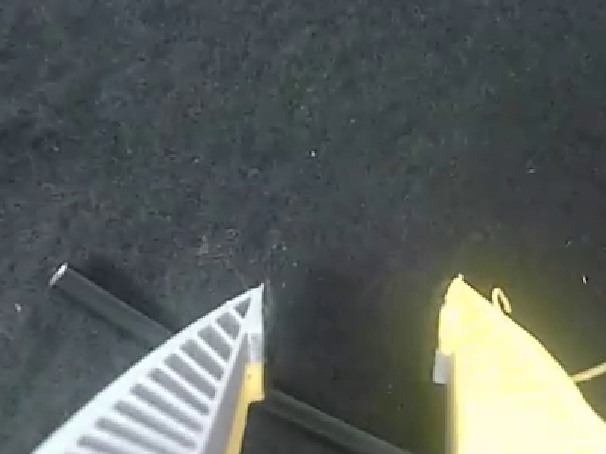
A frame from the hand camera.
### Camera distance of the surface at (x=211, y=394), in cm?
10.1 centimeters

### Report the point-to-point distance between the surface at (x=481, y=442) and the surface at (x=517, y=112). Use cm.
8.5 centimeters

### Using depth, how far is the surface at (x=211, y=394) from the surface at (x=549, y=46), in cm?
10.6 centimeters

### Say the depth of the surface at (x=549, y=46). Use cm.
15.1 centimeters

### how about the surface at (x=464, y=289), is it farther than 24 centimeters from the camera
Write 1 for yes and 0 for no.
0

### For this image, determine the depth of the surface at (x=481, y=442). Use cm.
8.9 centimeters

